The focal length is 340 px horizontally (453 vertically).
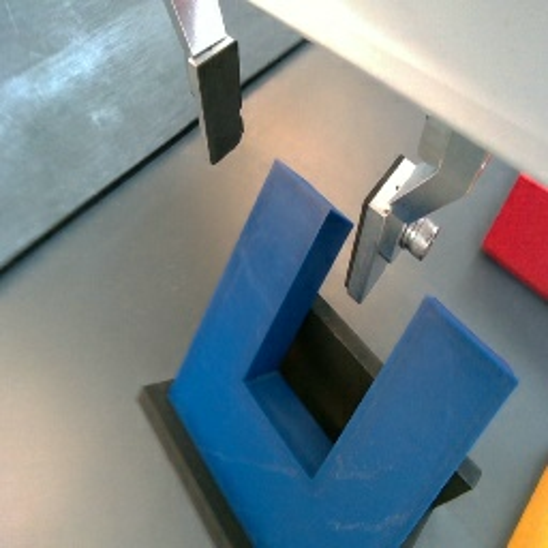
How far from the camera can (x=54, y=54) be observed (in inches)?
9.67

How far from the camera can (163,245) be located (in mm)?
242

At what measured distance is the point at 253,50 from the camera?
31.4cm

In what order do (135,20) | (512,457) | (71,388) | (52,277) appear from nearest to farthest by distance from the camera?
(512,457)
(71,388)
(52,277)
(135,20)

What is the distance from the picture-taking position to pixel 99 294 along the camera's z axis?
0.227 metres

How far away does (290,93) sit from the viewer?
310 millimetres

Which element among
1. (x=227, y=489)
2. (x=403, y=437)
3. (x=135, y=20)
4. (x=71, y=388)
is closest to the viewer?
(x=403, y=437)

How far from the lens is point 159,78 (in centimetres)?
27.7

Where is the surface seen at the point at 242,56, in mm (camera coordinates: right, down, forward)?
(-23, -151, 309)

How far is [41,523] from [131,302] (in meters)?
0.100

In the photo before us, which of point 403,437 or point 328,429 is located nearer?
point 403,437

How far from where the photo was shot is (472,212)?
23.7 cm

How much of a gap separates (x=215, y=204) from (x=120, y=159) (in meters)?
0.082

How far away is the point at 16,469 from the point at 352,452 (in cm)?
18.2

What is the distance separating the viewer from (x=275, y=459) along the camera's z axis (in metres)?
0.130

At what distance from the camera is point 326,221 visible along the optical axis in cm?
12.6

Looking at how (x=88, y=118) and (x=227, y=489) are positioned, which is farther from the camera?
(x=88, y=118)

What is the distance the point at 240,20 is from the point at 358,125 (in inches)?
5.24

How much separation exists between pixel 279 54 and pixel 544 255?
0.253m

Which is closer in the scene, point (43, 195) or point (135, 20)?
point (43, 195)

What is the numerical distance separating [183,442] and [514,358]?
0.186 meters

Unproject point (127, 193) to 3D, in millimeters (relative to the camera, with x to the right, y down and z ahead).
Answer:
(-112, -48, 266)

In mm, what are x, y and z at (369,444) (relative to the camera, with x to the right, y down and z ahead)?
(34, 43, 112)
